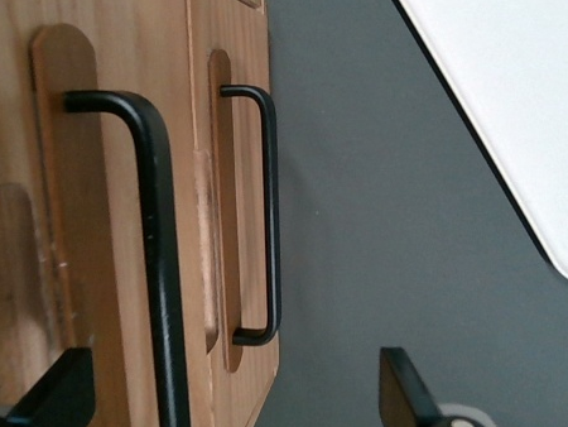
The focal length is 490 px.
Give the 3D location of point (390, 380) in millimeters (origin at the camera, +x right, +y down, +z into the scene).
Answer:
(26, 42, 125)

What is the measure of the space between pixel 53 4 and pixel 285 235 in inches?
12.60

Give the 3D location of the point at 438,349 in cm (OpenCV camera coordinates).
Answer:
(13.5, 11.9, 44.0)

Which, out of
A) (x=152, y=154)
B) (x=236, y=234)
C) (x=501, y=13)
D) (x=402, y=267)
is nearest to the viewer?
(x=152, y=154)

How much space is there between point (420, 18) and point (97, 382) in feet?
1.106

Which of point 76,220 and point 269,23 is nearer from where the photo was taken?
point 76,220

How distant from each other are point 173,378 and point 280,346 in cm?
31.9

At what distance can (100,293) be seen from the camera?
0.176 meters

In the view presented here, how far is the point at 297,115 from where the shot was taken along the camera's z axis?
418 millimetres

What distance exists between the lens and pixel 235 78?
0.320 metres

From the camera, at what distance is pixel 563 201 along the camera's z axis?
0.384m

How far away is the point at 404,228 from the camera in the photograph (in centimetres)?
42.0

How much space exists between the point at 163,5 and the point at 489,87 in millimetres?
262

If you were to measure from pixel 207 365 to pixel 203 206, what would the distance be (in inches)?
3.85

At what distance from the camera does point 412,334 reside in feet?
1.452

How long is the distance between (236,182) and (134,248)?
0.435 ft

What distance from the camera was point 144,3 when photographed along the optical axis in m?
0.206

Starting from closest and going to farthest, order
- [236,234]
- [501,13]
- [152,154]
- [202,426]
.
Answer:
[152,154] < [202,426] < [236,234] < [501,13]

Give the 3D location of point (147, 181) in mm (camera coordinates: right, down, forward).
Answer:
(-44, -10, 154)

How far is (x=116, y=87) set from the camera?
0.186 metres

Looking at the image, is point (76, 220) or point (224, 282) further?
point (224, 282)

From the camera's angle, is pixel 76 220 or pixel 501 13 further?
pixel 501 13

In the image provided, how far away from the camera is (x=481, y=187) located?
397 mm
